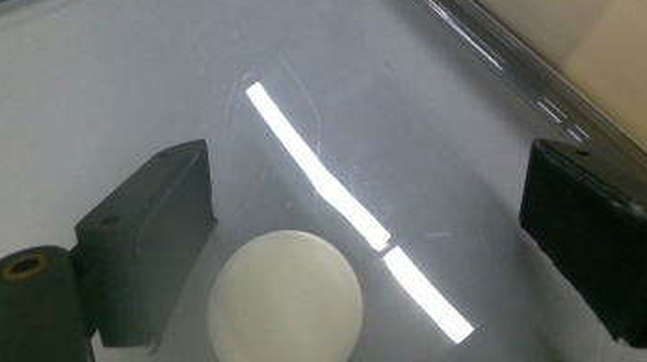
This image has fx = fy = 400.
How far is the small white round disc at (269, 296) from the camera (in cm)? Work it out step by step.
Real size ~ 3.7 cm
Opposite edges: (211, 296), (361, 296)
Apparent size = 361 - 211 = 150 px
Depth = focal length * real size / apparent size = 400 * 3.7 / 150 = 9.9 cm
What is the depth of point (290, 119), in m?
0.12
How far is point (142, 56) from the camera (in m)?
0.14
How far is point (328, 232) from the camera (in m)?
0.11
